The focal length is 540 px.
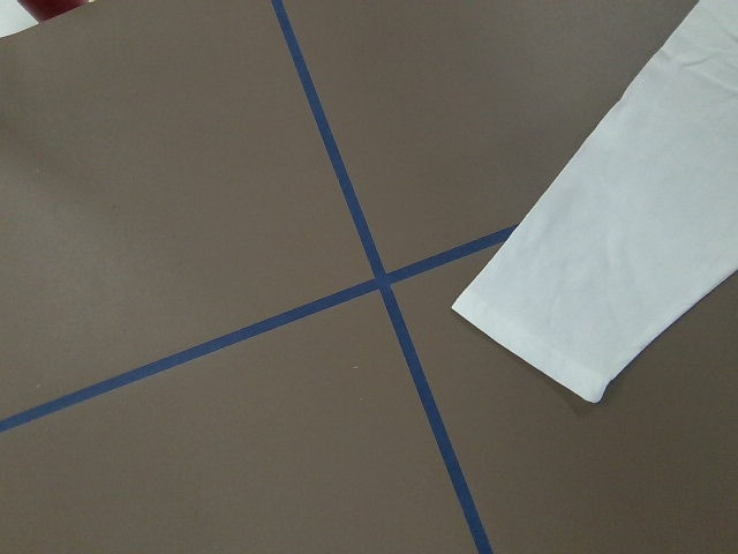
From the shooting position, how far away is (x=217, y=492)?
0.424 metres

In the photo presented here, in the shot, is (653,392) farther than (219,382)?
No

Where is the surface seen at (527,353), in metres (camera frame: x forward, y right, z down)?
(0.423, 0.125, 0.058)

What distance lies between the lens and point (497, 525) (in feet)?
1.297

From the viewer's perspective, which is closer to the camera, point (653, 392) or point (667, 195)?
point (653, 392)

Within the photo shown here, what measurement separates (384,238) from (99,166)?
0.928 feet

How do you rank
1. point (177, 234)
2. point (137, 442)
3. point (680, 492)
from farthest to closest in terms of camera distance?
point (177, 234)
point (137, 442)
point (680, 492)

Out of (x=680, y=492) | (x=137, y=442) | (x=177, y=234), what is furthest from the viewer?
(x=177, y=234)

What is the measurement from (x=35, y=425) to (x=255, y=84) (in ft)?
1.183

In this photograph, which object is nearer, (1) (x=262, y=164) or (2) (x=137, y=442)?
(2) (x=137, y=442)

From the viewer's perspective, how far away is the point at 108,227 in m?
0.492

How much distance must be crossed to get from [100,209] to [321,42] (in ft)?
0.856

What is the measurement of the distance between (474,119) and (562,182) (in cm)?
9.5

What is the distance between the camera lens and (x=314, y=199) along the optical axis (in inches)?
18.76

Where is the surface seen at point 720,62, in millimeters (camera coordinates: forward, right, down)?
(465, 306, -190)

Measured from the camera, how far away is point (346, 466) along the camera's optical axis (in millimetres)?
417

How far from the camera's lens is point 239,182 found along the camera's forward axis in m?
0.488

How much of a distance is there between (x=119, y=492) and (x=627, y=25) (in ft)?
1.952

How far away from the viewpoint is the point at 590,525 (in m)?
0.388

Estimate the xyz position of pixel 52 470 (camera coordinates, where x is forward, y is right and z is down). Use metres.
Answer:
(0.443, -0.263, 0.158)

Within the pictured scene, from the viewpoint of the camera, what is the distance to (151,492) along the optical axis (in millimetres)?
429

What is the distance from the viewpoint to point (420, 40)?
504mm

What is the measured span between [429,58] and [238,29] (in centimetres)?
19.3
